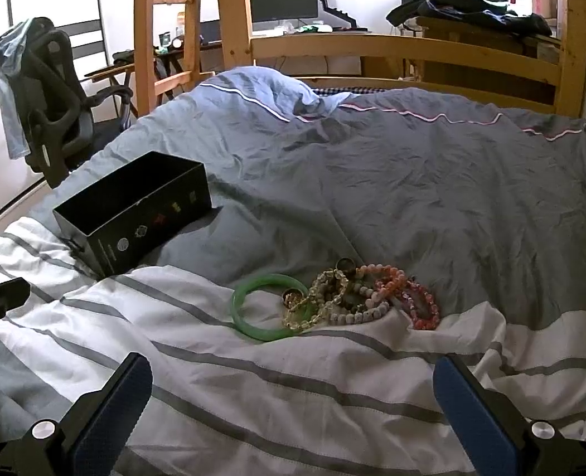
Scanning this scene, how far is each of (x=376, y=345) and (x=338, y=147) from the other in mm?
376

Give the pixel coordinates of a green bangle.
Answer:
(274, 305)

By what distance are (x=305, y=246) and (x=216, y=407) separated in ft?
0.647

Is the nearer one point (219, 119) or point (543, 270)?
point (543, 270)

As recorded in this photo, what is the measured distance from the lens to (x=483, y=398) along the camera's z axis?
0.075 metres

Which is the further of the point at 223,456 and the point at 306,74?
the point at 306,74

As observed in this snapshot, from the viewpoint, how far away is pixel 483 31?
820mm

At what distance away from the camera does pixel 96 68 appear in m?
2.226

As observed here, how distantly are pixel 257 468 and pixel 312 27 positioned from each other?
79.31 inches

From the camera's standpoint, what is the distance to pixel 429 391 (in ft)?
0.714

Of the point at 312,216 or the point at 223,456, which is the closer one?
the point at 223,456

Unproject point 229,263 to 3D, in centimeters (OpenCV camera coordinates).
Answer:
(-6.5, 2.6, 35.2)

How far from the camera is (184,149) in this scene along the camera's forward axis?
55.9cm

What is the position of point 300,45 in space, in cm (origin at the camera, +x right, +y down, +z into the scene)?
(2.4, -59.9, 95.5)

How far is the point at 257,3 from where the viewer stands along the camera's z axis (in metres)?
1.803

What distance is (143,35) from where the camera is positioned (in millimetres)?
721

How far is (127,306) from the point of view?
29.4 cm

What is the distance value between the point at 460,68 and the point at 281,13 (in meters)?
1.342
